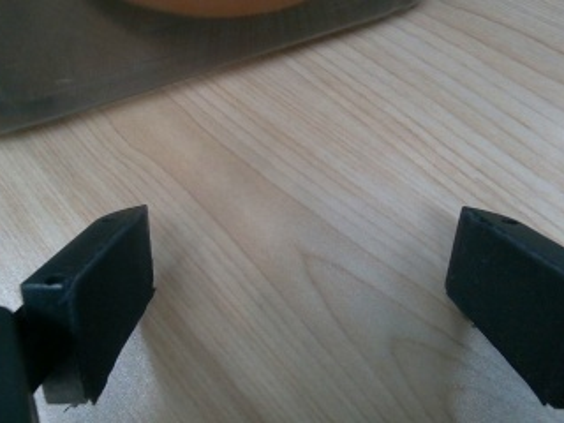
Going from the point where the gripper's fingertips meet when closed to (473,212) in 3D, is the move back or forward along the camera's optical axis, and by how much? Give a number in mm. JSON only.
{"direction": "back", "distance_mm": 26}

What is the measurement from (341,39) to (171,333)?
0.123 meters

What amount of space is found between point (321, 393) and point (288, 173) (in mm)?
63

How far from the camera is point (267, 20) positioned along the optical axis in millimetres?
138

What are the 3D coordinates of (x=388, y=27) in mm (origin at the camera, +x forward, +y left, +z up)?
(154, -42, 73)

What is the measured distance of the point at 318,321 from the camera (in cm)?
9.8

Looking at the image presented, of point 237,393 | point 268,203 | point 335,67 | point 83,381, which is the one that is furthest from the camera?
point 335,67

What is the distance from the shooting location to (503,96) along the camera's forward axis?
137mm

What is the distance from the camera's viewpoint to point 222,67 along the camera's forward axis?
0.142 metres

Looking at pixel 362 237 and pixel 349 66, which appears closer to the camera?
pixel 362 237

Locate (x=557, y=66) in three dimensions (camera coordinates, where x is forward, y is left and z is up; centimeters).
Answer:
(14.4, -10.0, 5.3)

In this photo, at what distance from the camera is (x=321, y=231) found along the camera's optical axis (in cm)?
11.0

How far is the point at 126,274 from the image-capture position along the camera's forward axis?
0.074 meters

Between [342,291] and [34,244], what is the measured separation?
0.090 metres

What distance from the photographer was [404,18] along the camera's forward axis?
156 millimetres

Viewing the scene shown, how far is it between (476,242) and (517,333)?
0.019 m

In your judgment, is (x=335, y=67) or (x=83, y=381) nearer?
(x=83, y=381)

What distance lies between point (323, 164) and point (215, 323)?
0.058 metres

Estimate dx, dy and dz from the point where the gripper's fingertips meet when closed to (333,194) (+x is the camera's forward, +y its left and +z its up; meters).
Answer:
(0.004, -0.013, 0.014)

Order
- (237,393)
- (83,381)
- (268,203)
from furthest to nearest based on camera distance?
(268,203) → (237,393) → (83,381)

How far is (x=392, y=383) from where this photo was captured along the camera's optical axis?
92mm

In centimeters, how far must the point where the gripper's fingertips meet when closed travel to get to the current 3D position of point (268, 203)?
1.3

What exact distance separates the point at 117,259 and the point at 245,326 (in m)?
0.041

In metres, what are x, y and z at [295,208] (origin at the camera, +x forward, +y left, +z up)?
(0.114, -0.004, 0.001)

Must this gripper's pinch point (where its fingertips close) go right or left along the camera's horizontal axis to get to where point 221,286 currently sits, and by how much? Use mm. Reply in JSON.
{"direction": "left", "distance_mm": 19}

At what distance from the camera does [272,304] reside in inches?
3.96

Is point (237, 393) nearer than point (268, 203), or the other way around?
point (237, 393)
